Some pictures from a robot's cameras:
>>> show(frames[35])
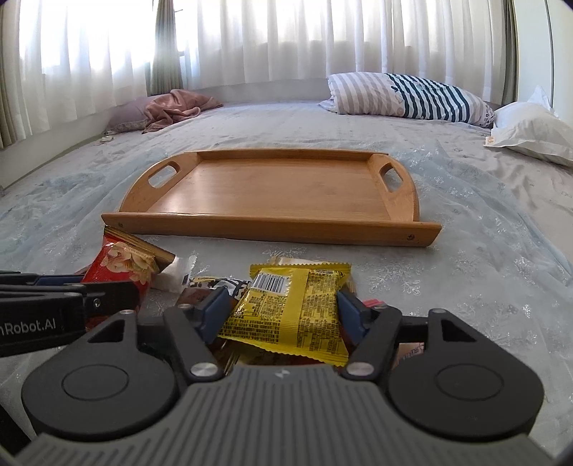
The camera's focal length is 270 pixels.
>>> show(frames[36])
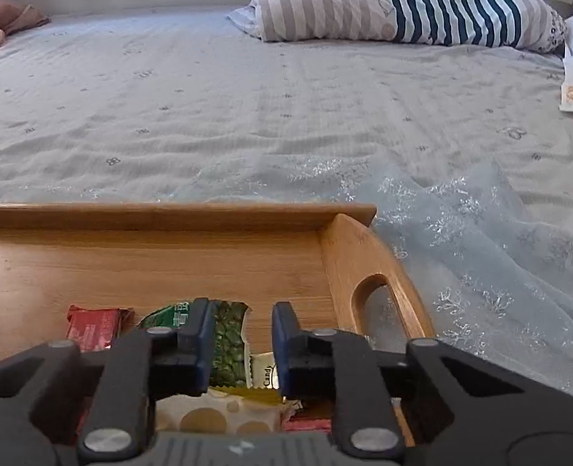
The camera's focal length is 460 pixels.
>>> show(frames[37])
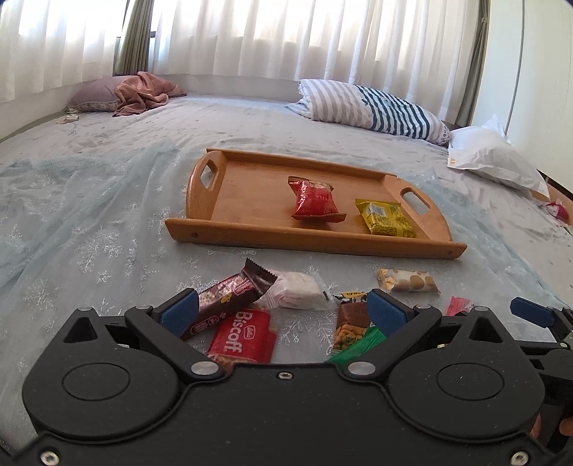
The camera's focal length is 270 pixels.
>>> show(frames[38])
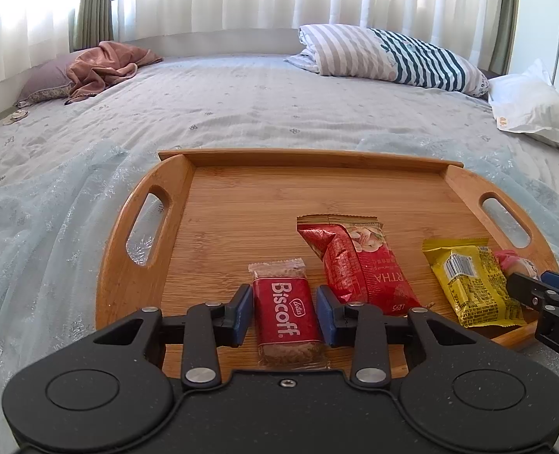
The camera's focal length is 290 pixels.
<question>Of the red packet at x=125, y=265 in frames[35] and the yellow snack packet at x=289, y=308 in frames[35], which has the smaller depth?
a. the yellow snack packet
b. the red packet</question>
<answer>a</answer>
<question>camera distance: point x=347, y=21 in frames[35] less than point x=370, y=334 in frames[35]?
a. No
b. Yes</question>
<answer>a</answer>
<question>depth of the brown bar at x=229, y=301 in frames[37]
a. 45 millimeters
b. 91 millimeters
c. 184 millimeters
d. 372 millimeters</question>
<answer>c</answer>
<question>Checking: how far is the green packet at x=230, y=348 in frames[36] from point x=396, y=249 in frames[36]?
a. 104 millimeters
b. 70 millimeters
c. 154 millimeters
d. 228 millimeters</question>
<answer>c</answer>
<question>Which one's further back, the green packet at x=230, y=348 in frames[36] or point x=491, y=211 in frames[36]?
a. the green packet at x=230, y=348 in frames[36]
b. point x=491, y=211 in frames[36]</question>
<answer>b</answer>
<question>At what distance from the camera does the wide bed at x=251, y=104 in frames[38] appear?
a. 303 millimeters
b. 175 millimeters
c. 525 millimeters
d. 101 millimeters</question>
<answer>c</answer>
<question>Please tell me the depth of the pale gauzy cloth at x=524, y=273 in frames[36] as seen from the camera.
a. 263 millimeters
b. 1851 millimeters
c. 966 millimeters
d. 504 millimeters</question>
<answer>a</answer>
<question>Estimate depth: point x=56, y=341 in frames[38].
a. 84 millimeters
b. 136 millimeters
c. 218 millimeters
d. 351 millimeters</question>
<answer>b</answer>
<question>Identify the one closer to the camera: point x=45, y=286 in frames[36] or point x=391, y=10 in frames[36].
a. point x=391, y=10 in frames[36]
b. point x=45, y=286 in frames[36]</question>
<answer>b</answer>
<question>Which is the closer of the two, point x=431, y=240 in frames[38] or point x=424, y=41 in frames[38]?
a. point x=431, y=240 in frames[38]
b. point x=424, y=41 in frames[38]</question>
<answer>a</answer>
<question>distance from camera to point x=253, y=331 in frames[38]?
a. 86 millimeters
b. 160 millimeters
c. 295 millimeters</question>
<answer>b</answer>
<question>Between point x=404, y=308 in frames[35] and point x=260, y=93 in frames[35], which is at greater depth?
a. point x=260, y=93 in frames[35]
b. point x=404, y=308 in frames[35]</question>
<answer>a</answer>
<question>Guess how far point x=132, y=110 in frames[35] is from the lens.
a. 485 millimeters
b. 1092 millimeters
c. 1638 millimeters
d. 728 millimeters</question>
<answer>b</answer>
